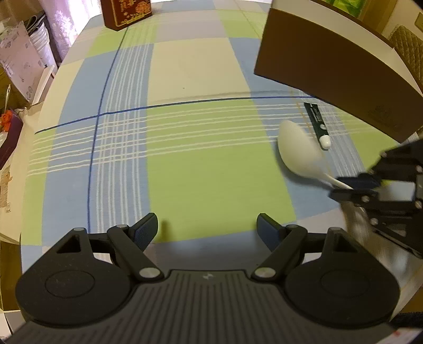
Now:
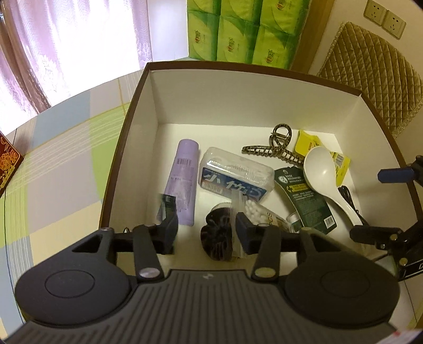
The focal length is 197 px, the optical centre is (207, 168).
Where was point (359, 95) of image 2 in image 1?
[393, 48]
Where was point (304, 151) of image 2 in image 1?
hidden
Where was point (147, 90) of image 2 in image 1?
out of view
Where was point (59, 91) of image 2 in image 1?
hidden
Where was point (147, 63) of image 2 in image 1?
out of view
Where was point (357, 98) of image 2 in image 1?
[392, 49]
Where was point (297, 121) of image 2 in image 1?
hidden
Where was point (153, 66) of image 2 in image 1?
out of view
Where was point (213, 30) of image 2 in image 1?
out of view
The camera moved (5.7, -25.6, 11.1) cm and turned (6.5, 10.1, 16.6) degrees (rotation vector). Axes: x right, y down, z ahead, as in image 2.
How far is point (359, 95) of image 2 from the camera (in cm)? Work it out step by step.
Match in image 1: (393, 48)
Lens distortion: too large to triangulate
Estimated depth ≈ 23.8 cm
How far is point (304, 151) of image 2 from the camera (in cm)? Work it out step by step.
Match in image 1: hidden, so can't triangulate
Estimated depth ≈ 27.1 cm
